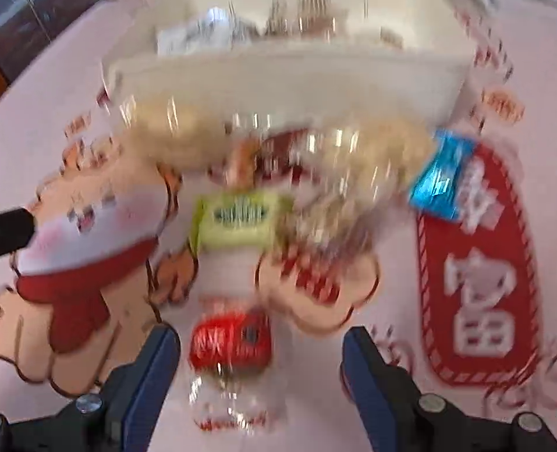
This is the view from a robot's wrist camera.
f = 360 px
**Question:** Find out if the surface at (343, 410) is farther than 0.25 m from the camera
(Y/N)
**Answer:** N.

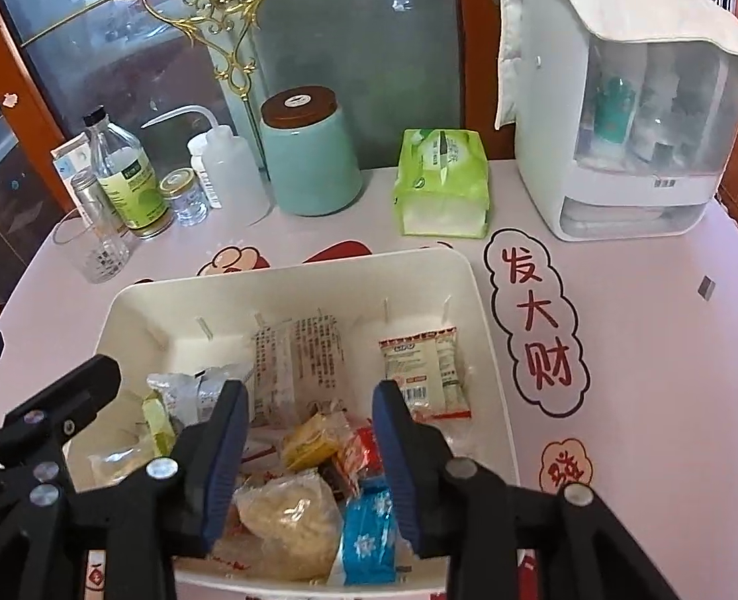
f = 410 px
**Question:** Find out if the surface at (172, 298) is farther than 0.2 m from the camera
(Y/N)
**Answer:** Y.

